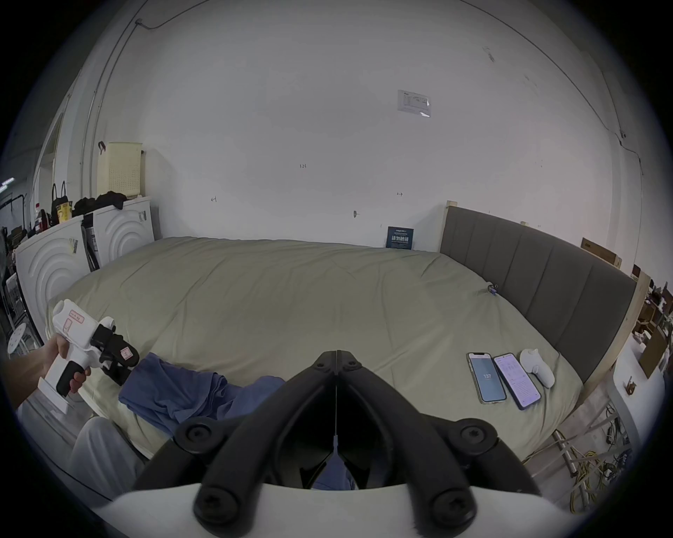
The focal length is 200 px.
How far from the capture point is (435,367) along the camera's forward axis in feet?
1.196

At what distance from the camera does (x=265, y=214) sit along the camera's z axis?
1.225 m

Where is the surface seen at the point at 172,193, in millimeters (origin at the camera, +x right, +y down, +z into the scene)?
(-1296, -601, 1144)

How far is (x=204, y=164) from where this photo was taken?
1.080 m

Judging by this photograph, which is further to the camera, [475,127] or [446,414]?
[475,127]

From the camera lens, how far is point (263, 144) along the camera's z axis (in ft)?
3.452

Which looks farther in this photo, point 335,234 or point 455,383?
point 335,234

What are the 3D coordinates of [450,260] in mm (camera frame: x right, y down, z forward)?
(622, -50, 978)

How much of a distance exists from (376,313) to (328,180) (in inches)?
35.99

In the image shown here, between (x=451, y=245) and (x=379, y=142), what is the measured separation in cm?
75.9

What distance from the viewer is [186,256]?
2.722 feet

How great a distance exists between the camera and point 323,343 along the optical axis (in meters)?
0.428

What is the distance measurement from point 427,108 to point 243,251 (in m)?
1.429

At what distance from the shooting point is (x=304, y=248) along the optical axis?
1041 millimetres

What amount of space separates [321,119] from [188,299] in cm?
118.0

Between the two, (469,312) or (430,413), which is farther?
(469,312)

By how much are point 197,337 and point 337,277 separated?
0.505 metres

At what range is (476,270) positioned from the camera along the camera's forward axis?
2.546 ft

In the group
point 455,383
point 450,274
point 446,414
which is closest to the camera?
point 446,414

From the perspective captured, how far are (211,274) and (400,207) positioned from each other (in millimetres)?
1117

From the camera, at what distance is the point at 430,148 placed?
103.9 centimetres

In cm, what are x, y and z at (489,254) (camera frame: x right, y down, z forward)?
(66.0, -6.4, 69.3)

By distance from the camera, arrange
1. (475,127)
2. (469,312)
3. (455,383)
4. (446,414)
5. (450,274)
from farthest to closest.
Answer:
1. (475,127)
2. (450,274)
3. (469,312)
4. (455,383)
5. (446,414)
